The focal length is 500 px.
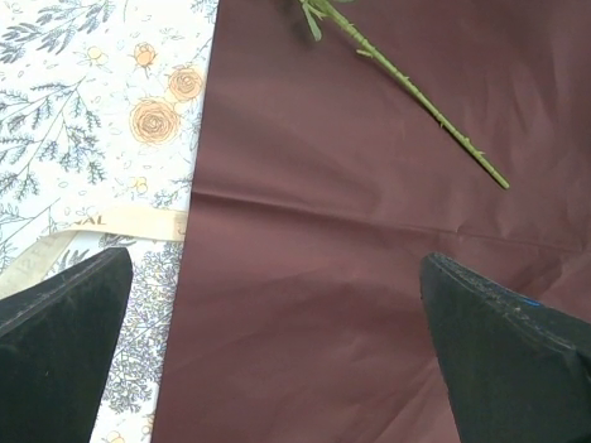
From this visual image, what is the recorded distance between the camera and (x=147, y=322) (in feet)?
1.237

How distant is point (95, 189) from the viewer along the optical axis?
1.223ft

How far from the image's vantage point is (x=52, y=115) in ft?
1.207

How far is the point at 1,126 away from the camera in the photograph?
1.176 ft

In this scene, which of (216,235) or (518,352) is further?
(216,235)

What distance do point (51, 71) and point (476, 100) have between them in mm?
367

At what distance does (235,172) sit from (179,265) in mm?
85

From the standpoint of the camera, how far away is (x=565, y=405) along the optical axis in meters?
0.078

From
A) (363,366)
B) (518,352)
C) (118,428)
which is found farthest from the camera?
(363,366)

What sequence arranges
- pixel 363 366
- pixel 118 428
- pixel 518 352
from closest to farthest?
pixel 518 352
pixel 118 428
pixel 363 366

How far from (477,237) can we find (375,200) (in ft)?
0.335

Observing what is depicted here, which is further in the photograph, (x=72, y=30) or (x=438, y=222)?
(x=438, y=222)

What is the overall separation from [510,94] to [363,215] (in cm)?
19.2

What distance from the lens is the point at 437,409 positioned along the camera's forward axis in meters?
0.426

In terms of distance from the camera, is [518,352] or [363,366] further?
[363,366]

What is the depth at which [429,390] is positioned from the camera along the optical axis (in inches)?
16.80

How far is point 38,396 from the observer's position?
94 mm

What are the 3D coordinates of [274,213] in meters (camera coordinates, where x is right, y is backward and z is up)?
(-0.017, -0.401, 0.006)

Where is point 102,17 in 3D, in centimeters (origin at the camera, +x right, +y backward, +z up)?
(-15.3, -38.1, 16.3)

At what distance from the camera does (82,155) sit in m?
0.372

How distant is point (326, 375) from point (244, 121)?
216 millimetres

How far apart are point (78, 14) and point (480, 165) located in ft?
1.200

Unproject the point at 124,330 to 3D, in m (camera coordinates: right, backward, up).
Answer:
(-0.130, -0.373, -0.082)
